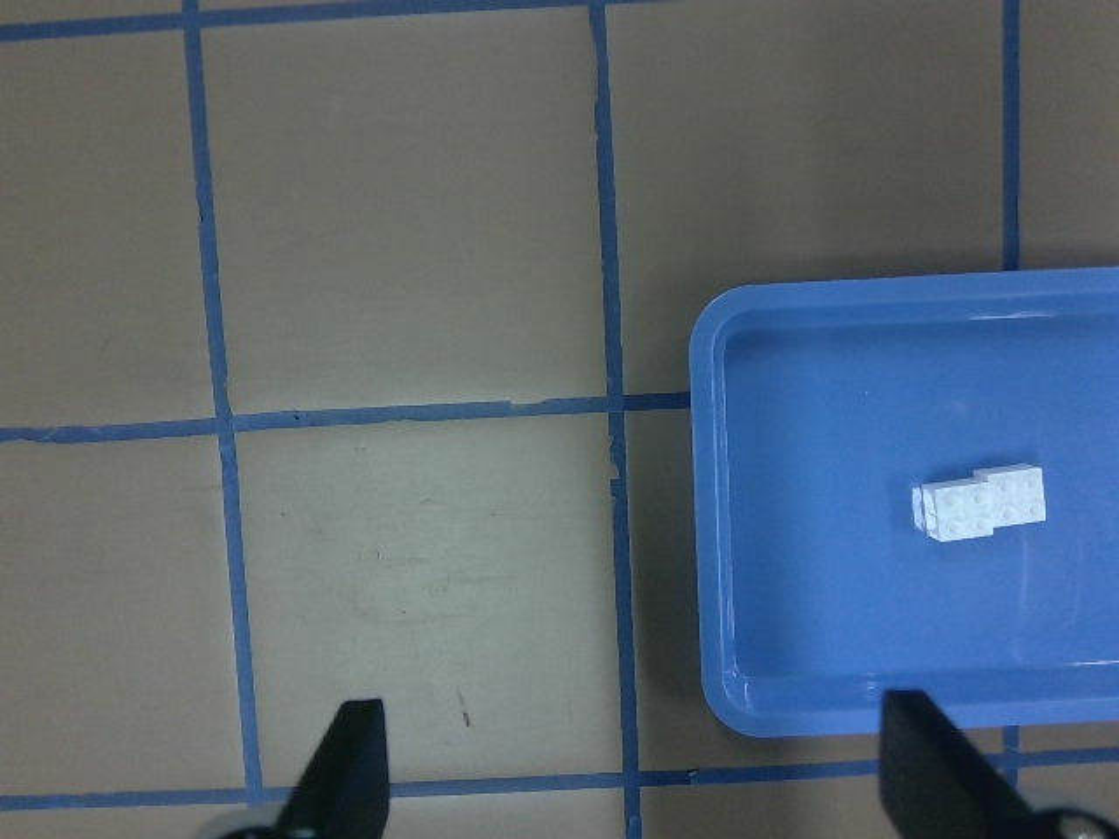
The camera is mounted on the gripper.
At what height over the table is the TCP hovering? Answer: 13.5 in.
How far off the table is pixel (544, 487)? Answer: 0.0 in.
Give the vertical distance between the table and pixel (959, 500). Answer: 0.9 in.
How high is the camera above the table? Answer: 19.6 in.
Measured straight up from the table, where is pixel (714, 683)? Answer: 1.2 in.
